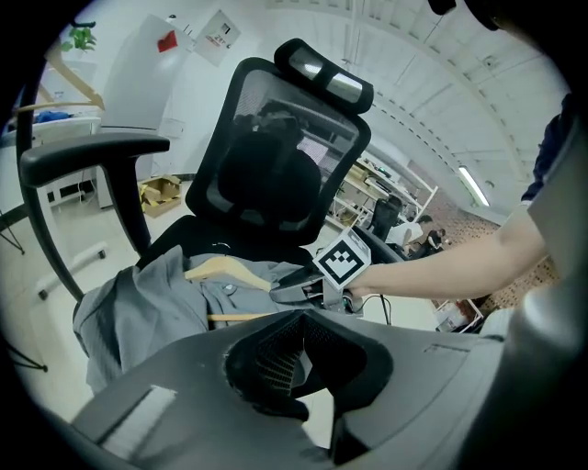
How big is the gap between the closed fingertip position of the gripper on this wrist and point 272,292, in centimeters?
18.4

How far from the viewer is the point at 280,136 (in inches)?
14.25

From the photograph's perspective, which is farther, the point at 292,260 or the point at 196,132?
the point at 196,132

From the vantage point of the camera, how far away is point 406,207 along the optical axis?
249.6 cm

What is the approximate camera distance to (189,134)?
127.8 centimetres

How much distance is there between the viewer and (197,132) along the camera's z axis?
1365 millimetres

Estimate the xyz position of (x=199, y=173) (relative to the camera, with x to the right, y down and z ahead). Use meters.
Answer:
(-0.278, -0.183, 0.336)

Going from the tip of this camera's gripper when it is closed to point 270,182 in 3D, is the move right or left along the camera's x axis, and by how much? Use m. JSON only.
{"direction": "left", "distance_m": 0.086}

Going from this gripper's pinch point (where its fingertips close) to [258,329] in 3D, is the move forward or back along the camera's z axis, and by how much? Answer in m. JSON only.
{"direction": "back", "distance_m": 0.042}

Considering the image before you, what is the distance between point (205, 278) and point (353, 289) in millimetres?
292

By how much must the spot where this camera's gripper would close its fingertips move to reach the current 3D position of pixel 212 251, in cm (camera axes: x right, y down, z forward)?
(-23.0, -1.5, 22.8)

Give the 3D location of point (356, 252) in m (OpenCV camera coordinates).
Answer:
(0.093, 0.025, 0.203)

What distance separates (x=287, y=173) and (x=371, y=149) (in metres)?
2.776

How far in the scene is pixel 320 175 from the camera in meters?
0.441

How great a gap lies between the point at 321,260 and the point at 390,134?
3.819 metres

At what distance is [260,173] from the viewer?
0.392m

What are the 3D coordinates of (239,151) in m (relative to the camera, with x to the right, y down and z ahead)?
(-0.161, -0.243, 0.345)

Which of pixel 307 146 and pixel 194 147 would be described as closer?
pixel 307 146

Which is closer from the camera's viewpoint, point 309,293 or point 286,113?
point 309,293

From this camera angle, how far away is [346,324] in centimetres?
7.4

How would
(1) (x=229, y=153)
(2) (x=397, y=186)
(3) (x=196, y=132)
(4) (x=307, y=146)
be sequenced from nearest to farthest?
(1) (x=229, y=153) → (4) (x=307, y=146) → (3) (x=196, y=132) → (2) (x=397, y=186)

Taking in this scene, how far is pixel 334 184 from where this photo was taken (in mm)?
462

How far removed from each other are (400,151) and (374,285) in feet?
13.067

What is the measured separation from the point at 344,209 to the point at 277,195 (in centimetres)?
261.4

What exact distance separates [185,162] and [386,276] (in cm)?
237.9

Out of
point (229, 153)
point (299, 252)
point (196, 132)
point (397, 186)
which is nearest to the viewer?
point (229, 153)

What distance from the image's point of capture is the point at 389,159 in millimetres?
2175
